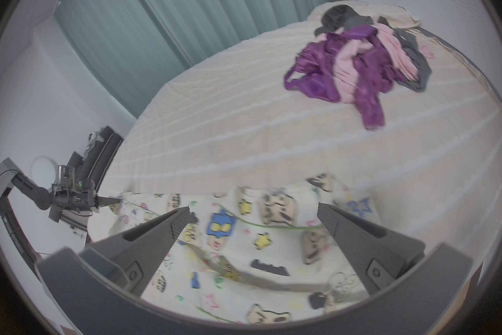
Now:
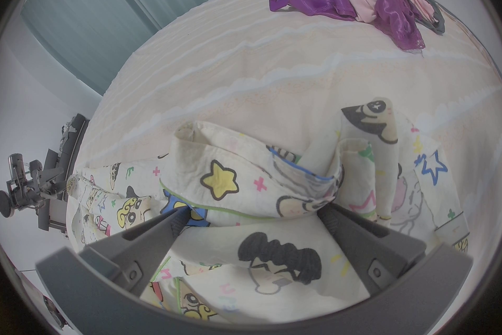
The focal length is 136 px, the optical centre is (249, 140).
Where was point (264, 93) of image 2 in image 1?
[274, 164]
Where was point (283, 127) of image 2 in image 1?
[281, 182]
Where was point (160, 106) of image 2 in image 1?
[212, 157]
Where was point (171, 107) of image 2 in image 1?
[221, 160]
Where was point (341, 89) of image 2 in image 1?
[312, 165]
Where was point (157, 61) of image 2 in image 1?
[199, 112]
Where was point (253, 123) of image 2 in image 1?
[268, 179]
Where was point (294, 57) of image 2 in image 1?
[292, 140]
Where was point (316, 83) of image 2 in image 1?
[300, 160]
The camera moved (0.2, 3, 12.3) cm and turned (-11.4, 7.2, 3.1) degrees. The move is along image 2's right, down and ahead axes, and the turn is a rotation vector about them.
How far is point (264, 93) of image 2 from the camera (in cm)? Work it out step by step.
Match in image 1: (274, 164)
Lens distortion: small
Without the rotation = (274, 164) rotated by (11.4, -7.2, -3.1) degrees = (257, 136)
Shift in y = 136 − 93 = 43 px
Pixels from centre = 136 − 140 = -4 px
Depth = (focal length × move down − pixels from centre × move ahead) / shift = (136 × 3 − (-4) × 12.3) / 43 = (408 − (-49.2)) / 43 = 457.2 / 43 = 10.6 cm
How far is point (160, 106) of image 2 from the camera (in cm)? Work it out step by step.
Match in image 1: (212, 157)
Lens distortion: too large to triangulate
Depth by eye ≈ 16.2 cm
